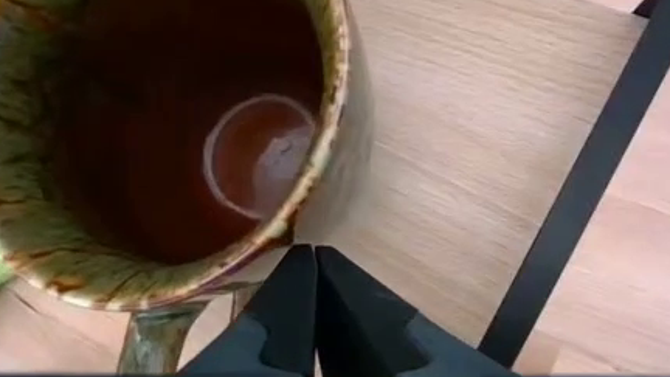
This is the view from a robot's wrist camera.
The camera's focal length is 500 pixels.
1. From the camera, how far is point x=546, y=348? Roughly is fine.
About 32cm from the camera.
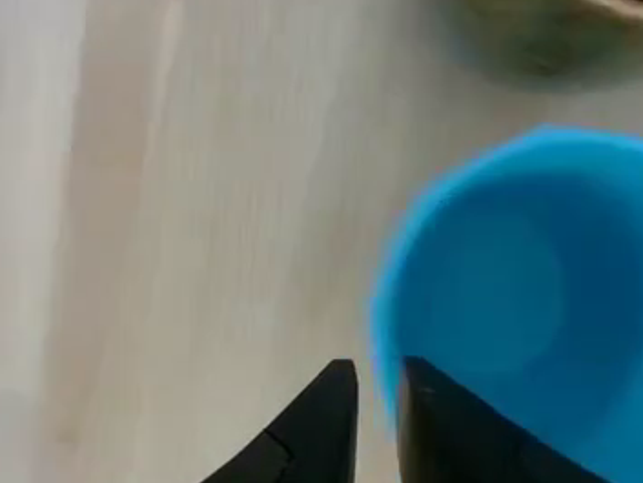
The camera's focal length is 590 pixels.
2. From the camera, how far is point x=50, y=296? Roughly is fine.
About 37cm from the camera.
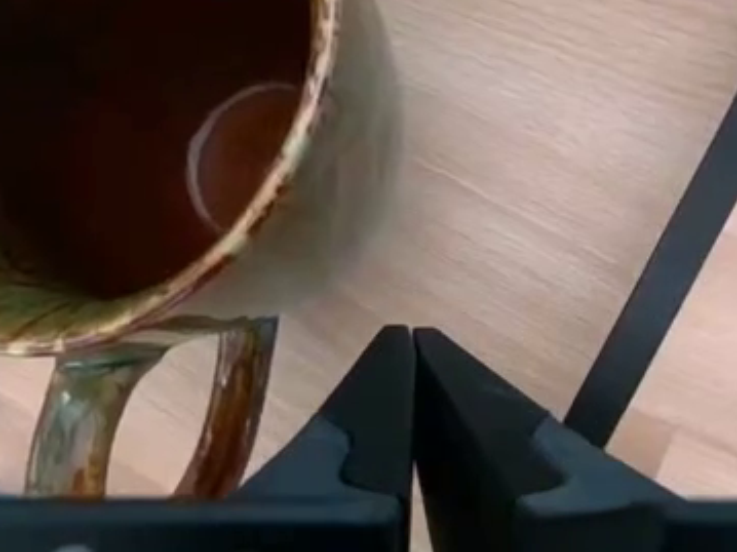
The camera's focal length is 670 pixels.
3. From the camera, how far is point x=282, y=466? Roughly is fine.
About 6cm from the camera.
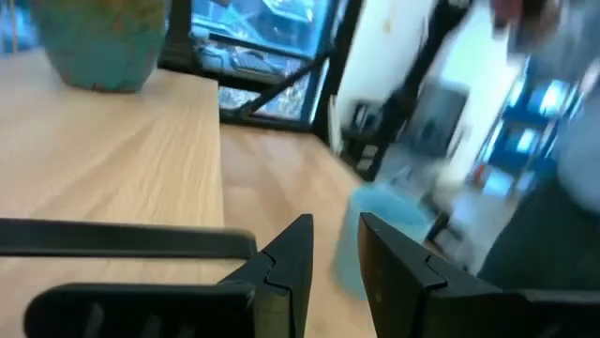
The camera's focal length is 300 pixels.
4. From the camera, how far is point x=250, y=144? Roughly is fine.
About 65cm from the camera.
